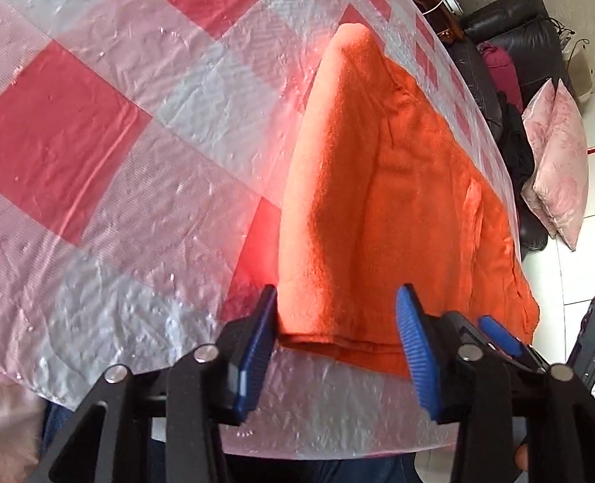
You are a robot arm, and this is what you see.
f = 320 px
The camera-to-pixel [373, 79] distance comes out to 0.20 m.
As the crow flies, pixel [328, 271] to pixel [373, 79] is 0.15 m.
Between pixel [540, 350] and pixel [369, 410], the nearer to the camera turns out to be pixel [369, 410].
